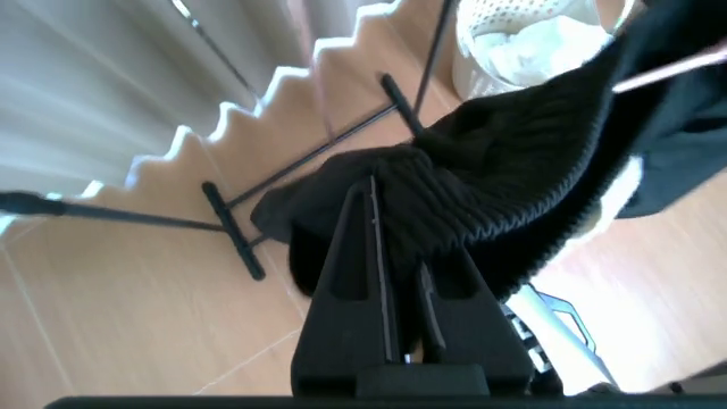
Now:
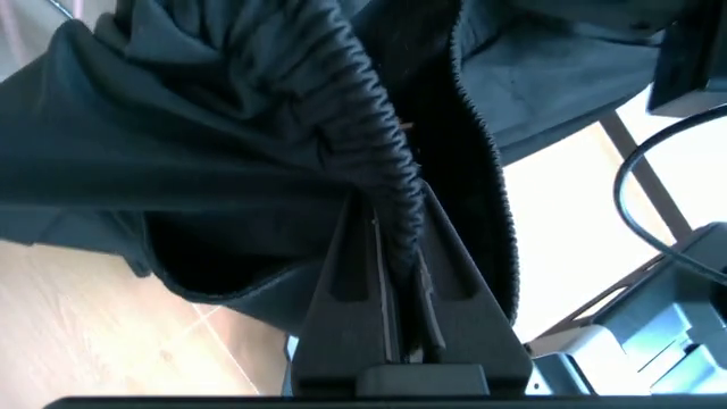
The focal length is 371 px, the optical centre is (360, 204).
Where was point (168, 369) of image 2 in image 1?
[275, 367]
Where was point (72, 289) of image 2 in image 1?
[202, 285]
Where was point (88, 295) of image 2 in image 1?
[214, 293]
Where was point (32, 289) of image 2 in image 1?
[174, 282]
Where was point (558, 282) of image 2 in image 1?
[691, 326]
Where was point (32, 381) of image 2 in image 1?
[170, 360]
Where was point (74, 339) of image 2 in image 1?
[202, 329]
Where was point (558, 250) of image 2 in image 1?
[690, 289]
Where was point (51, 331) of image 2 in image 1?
[185, 320]
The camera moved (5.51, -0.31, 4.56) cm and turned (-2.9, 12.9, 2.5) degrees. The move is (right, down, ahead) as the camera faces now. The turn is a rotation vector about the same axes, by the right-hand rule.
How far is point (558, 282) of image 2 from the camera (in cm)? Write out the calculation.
Same point in image 1: (691, 326)
Lens distortion: small
Without the rotation = (691, 326) rotated by (2.9, -12.9, -2.5) degrees = (565, 279)
Parallax in x = 565 - 558 = 7 px, too small to triangulate
Depth: about 142.2 cm
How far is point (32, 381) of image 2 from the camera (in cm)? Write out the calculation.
Same point in image 1: (170, 360)
Lens distortion: small
Without the rotation = (170, 360) rotated by (2.9, -12.9, -2.5) degrees = (63, 372)
Parallax in x = 63 - 32 = 31 px
Pixels from centre = 63 - 360 = -297 px
Depth = (focal length * move right - pixels from centre * move ahead) / parallax = (371 * 5.51 - (-297) * 4.56) / 31 = (2044.21 - (-1354.32)) / 31 = 3398.53 / 31 = 109.6 cm
